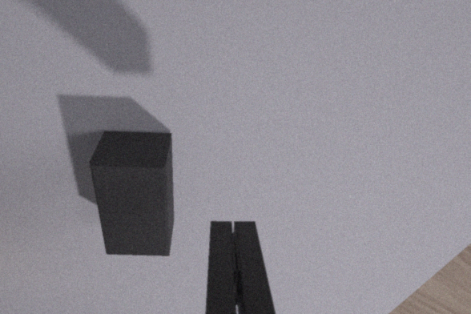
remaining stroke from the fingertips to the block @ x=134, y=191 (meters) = 0.037
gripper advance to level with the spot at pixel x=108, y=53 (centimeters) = 6.7
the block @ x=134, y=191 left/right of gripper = left
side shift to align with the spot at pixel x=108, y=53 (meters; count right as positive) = -0.051
